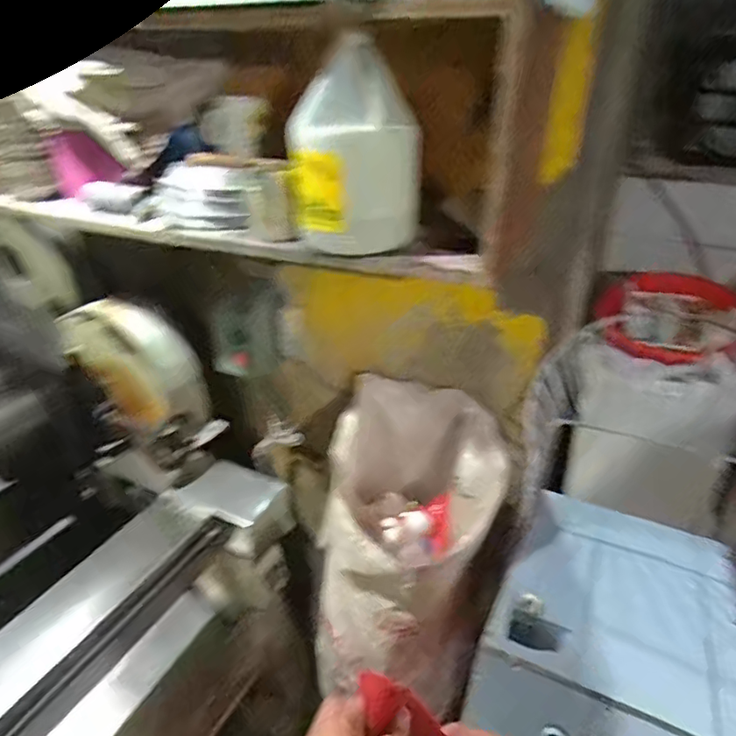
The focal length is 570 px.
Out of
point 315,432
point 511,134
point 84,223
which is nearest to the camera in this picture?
point 511,134

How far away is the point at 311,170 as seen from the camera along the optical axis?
0.74 meters

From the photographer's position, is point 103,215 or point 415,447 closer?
point 103,215

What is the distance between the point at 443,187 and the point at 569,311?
995 mm

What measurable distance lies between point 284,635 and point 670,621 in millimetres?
733

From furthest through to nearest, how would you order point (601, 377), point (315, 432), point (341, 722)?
point (601, 377) > point (315, 432) > point (341, 722)

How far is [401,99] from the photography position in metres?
0.74

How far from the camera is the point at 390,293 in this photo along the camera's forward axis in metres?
1.05

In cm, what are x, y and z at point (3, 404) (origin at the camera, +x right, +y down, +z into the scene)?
(-65.9, 6.6, 103.1)

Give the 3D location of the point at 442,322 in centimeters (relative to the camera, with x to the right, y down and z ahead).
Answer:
(13.4, -8.1, 102.3)

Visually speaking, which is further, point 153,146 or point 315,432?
point 315,432

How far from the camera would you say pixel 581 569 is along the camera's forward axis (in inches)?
36.64

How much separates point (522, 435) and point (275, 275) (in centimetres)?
55.8

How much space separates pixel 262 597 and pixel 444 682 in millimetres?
396

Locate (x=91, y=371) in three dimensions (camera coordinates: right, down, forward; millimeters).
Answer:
(-560, 6, 1157)

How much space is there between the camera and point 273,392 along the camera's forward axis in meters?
1.24

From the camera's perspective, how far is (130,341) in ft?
3.58

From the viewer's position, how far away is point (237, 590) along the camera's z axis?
115.3 cm

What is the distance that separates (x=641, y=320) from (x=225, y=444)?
4.159 ft

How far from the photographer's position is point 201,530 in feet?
3.27

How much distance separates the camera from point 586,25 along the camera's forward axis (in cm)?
78.6

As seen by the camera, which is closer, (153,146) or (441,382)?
(153,146)

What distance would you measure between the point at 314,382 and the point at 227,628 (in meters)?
0.53
